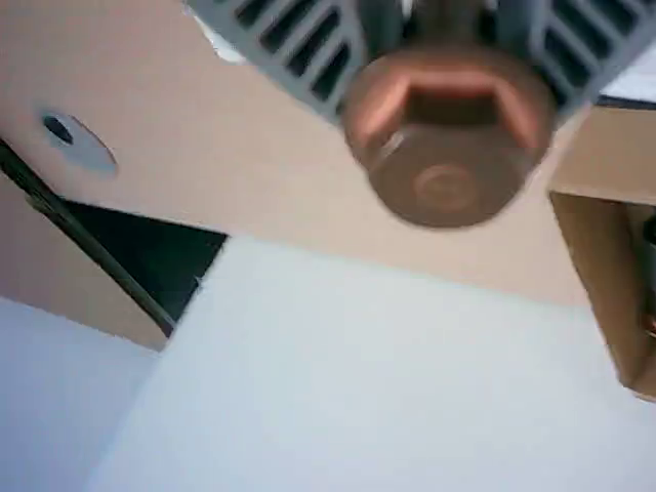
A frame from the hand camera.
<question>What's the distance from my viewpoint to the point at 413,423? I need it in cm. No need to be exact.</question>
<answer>about 37 centimeters</answer>
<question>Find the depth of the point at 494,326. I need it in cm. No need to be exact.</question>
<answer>about 42 centimeters</answer>
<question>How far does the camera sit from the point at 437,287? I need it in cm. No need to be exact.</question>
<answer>about 45 centimeters</answer>
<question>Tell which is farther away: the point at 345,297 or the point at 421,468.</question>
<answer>the point at 345,297</answer>
